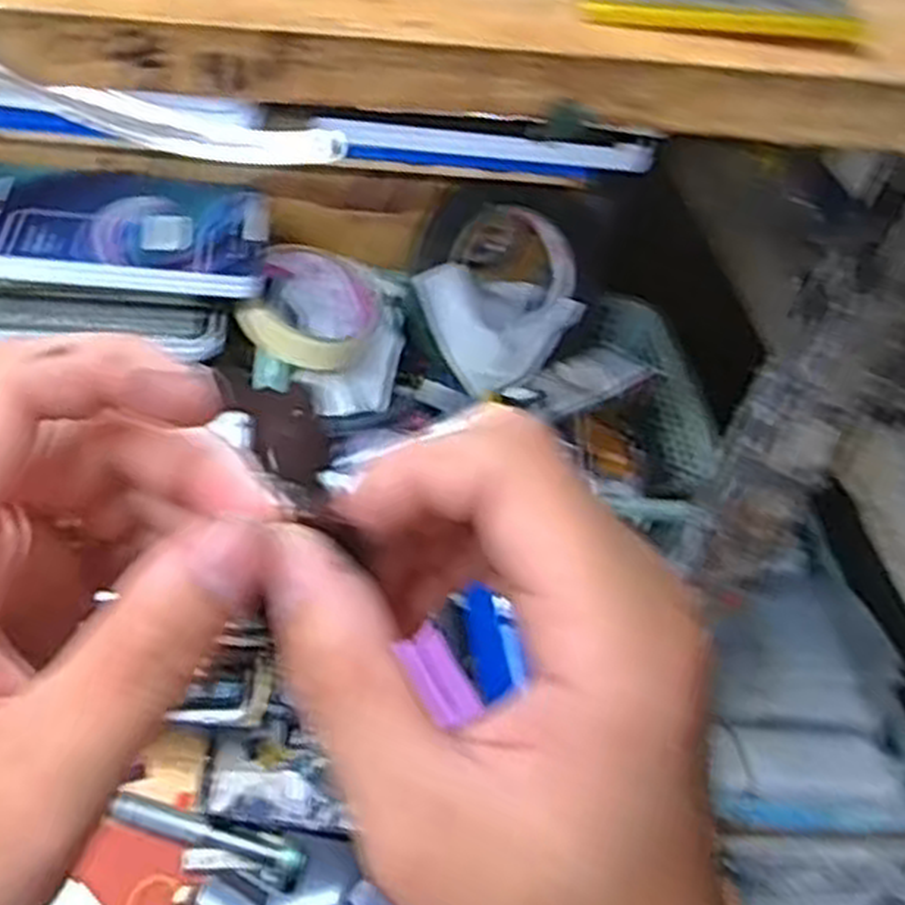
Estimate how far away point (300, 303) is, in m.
0.628
